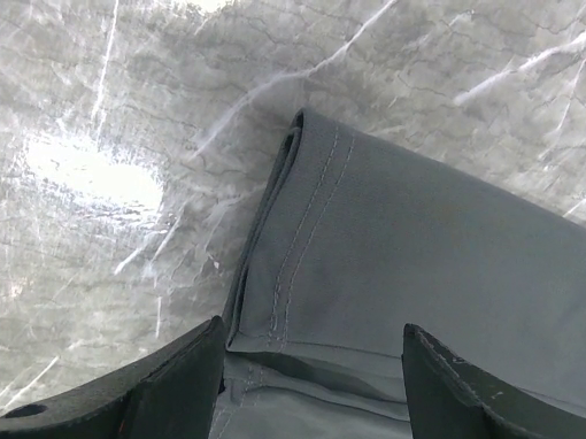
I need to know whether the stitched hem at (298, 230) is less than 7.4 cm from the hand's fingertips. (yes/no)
Yes.
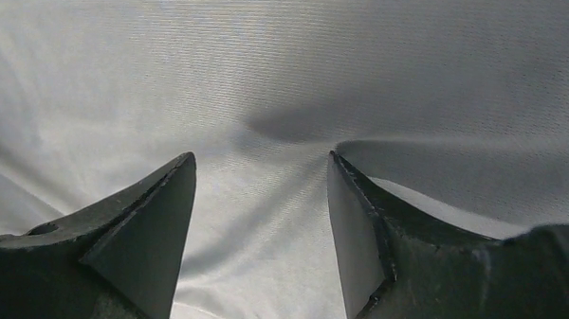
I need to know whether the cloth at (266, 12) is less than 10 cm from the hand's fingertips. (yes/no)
Yes.
